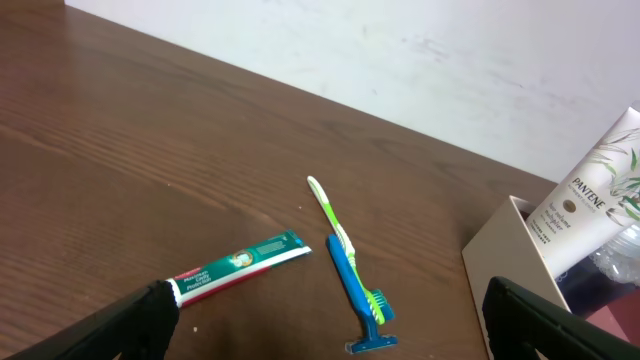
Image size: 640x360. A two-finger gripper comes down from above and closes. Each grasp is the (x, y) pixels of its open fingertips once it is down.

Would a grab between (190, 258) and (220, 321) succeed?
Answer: Yes

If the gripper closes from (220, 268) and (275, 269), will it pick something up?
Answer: No

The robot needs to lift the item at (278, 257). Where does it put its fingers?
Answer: [[233, 250], [264, 288]]

